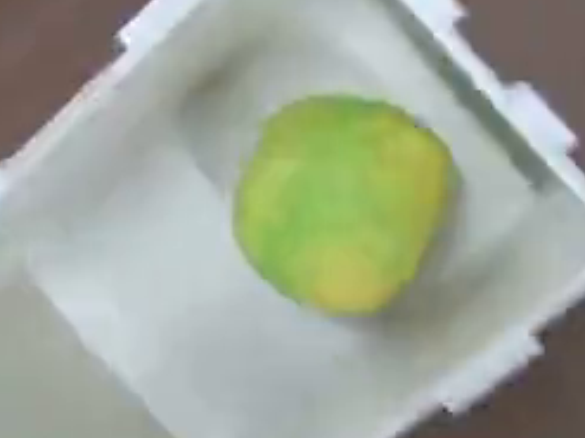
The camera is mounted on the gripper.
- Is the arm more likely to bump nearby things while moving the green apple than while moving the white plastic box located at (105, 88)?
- No.
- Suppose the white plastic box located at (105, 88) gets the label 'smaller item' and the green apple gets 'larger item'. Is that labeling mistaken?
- Yes.
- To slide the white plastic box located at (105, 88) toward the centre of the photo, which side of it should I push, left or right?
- Left.
